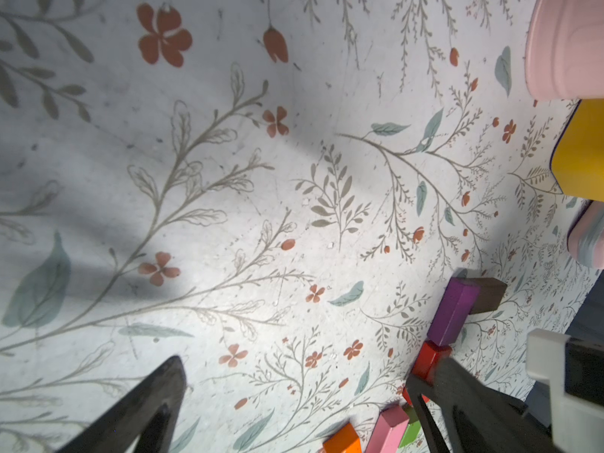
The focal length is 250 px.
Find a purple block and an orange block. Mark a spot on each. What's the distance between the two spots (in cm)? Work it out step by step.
Purple block: at (459, 295), depth ≈ 22.0 cm
Orange block: at (346, 435), depth ≈ 21.5 cm
Difference in the image plane ≈ 14.7 cm
Depth difference = 22.0 - 21.5 = 0.5 cm
Distance = √(difference in the image plane² + depth difference²) = √(14.7² + 0.5²) = 14.7 cm
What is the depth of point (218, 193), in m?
0.107
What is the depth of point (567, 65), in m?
0.166
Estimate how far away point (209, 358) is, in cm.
13.1
